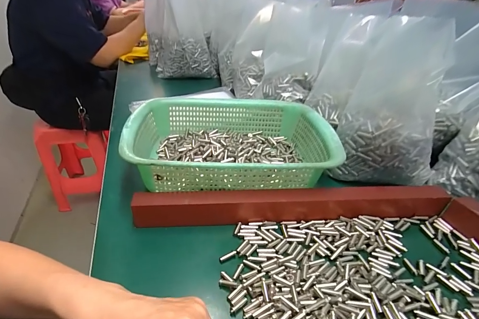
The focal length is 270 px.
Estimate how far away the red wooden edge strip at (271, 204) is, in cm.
34.4
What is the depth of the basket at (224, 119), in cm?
42.1
